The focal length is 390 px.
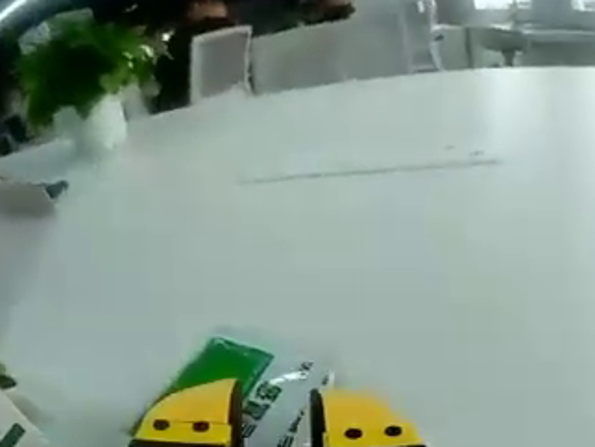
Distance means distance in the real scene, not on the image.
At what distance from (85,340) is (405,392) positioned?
20.8 cm

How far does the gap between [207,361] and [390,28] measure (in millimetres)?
1042

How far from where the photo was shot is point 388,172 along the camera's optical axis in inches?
15.31

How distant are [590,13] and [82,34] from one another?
6.855 feet

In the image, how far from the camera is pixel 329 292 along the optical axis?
0.793 feet

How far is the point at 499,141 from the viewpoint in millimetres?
407

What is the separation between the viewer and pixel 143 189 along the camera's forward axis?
1.640ft

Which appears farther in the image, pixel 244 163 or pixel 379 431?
pixel 244 163

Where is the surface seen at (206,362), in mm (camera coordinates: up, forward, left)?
(-66, 173, 43)

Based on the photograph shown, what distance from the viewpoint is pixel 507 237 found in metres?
0.249

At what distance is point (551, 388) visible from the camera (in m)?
0.139

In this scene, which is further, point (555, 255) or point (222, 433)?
point (555, 255)

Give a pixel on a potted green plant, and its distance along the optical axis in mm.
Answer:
[72, 74], 654 mm

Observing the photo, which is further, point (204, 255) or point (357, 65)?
point (357, 65)

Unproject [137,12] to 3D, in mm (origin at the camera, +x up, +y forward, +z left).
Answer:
(2523, 3907, 1926)

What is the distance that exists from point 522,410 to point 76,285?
1.103ft

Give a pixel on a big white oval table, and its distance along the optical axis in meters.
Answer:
[570,261], 0.207 meters

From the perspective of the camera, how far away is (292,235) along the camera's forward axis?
1.035 ft

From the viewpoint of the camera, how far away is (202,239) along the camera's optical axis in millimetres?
338
